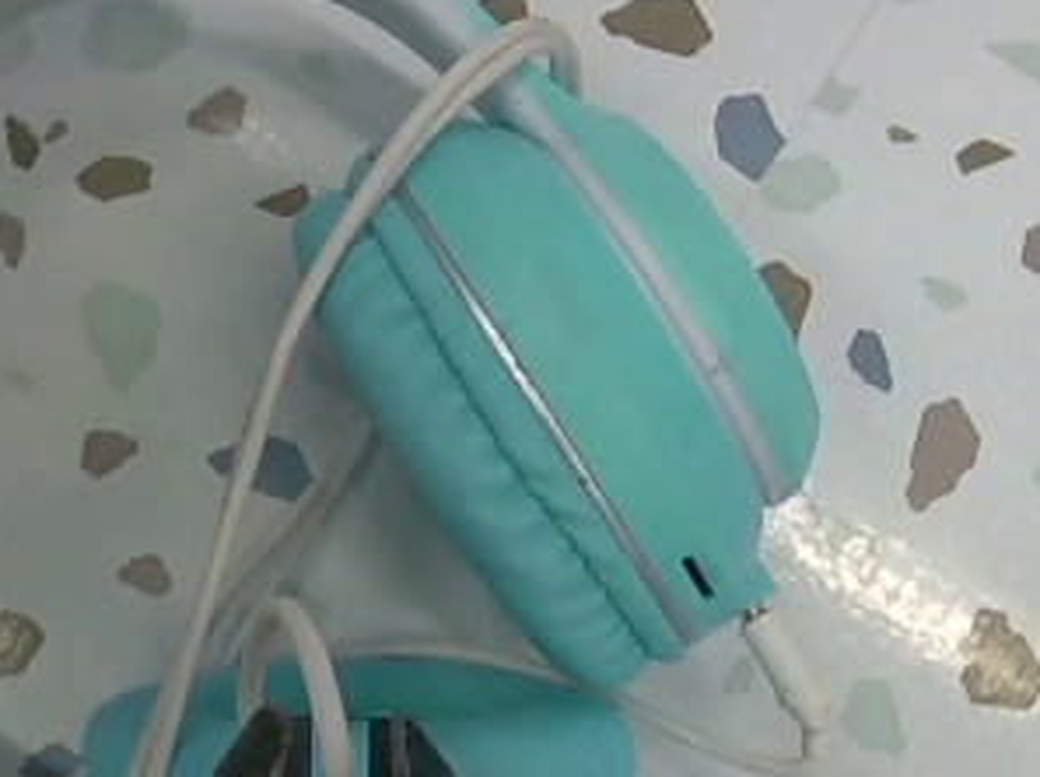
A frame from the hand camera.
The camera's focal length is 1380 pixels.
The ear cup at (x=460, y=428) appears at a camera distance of 19.2 centimeters.
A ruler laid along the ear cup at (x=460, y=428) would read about 7.2 centimeters.
